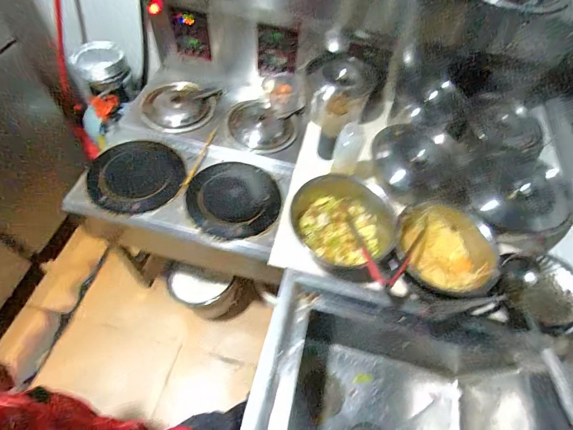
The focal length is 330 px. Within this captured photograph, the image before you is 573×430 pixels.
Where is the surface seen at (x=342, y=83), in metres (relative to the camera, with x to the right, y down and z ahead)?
(0.171, -0.402, 1.003)

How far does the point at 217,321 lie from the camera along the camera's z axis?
1.497 metres

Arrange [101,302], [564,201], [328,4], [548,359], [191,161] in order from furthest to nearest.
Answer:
[101,302], [191,161], [328,4], [564,201], [548,359]

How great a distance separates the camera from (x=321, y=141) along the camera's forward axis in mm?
1005

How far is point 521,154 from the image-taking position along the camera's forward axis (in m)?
0.919

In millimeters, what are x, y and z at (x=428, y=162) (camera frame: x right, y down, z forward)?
(372, -139, 864)

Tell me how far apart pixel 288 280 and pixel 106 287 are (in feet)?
3.836

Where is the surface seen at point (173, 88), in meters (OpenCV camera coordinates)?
(-0.417, -0.467, 1.216)

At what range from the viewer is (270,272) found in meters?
1.085

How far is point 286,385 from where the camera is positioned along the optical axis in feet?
2.075

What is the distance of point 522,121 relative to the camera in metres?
0.948

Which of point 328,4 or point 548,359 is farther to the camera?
point 328,4

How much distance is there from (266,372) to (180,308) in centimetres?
97.6

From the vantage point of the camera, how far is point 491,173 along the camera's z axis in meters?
0.921

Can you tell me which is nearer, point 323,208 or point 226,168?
point 323,208

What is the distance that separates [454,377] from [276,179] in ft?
2.445

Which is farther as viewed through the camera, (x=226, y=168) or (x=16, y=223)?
(x=16, y=223)

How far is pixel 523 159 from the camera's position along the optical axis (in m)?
0.913

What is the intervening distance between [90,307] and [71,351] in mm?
197

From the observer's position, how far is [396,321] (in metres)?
0.716

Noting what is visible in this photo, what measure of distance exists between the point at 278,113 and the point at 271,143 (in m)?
0.152

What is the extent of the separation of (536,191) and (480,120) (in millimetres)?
269

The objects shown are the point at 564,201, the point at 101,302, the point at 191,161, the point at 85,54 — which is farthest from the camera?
the point at 101,302
